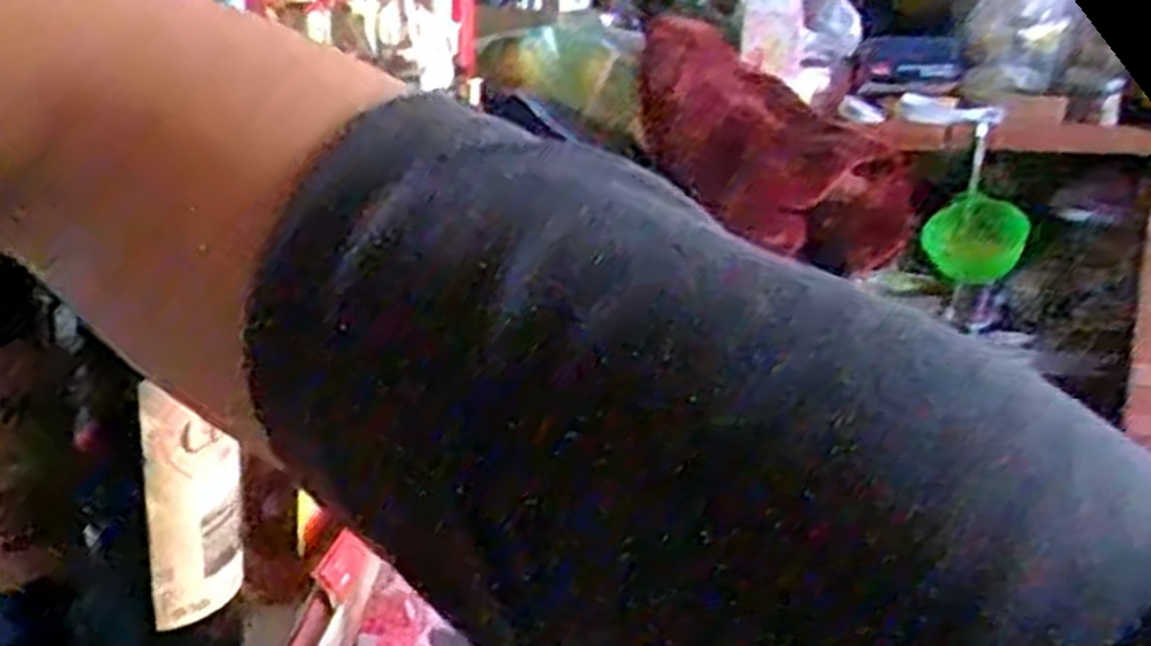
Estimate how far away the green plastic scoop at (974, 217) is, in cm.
179.1
